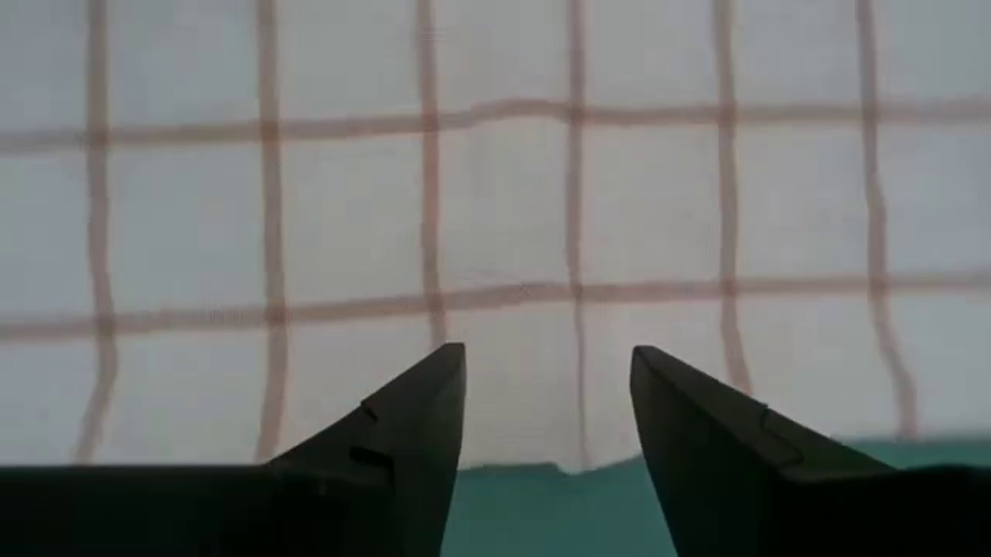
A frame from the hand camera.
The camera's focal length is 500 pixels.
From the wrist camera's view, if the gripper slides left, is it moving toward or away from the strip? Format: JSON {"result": "toward"}
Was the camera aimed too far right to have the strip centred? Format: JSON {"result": "yes"}
